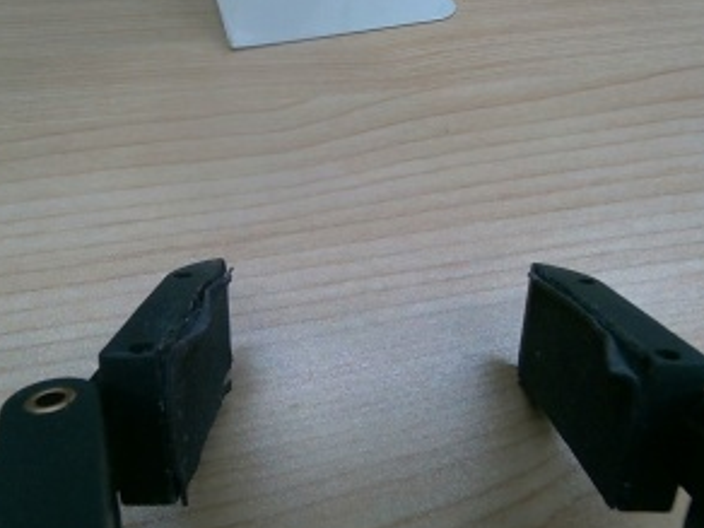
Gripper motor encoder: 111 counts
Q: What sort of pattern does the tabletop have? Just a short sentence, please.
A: It has a light wood grain with thin, wavy lines running across it.
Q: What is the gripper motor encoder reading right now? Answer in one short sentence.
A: The gripper motor encoder reads 111 counts.
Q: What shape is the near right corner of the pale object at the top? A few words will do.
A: Rounded
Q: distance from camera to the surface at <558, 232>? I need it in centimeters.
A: 13.2 cm
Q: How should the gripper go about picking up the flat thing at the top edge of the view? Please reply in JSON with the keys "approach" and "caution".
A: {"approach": "Move forward until more of it is in view, then slide it to a table edge or lift one side so the fingers can pinch it.", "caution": "It lies low, so avoid pressing the fingertips hard into the table."}
